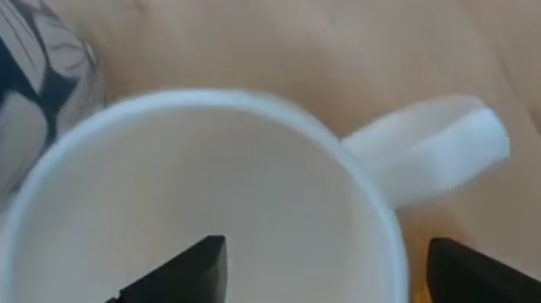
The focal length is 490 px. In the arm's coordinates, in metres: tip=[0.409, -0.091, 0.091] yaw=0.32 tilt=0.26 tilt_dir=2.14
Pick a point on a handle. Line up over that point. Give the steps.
Handle: pixel (425, 146)
Spot straight below the gripper: (327, 236)
Offset right in the picture ≈ 0.021 m
Offset up in the picture ≈ 0.024 m
Picture right, in the arm's axes = (cos(yaw), sin(yaw)) = (cos(0.32), sin(0.32)) = (0.949, 0.315)
Picture up, in the arm's axes = (-sin(yaw), cos(yaw)) = (-0.315, 0.949)
Move = offset right × picture right + offset up × picture up = 0.021 × (0.949, 0.315) + 0.024 × (-0.315, 0.949) = (0.012, 0.029) m
New position = tip + move = (0.409, -0.091) + (0.012, 0.029) = (0.421, -0.062) m
Distance to move = √(0.012² + 0.029²) = 0.031 m
Lined up before moving (within 0.02 m)? 0.031 ≥ 0.02, so no
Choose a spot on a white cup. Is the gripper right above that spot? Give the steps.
White cup: pixel (192, 165)
Spot straight below the gripper: (327, 236)
Offset right in the picture ≈ -0.036 m
Offset up in the picture ≈ 0.018 m
Picture right, in the arm's axes = (cos(yaw), sin(yaw)) = (cos(0.32), sin(0.32)) = (0.949, 0.315)
Picture up, in the arm's axes = (-sin(yaw), cos(yaw)) = (-0.315, 0.949)
Move = offset right × picture right + offset up × picture up = -0.036 × (0.949, 0.315) + 0.018 × (-0.315, 0.949) = (-0.040, 0.006) m
New position = tip + move = (0.409, -0.091) + (-0.040, 0.006) = (0.369, -0.085) m
Distance to move = √((-0.040)² + 0.006²) = 0.040 m
Lined up (within 0.02 m)? 0.040 ≥ 0.02, so no
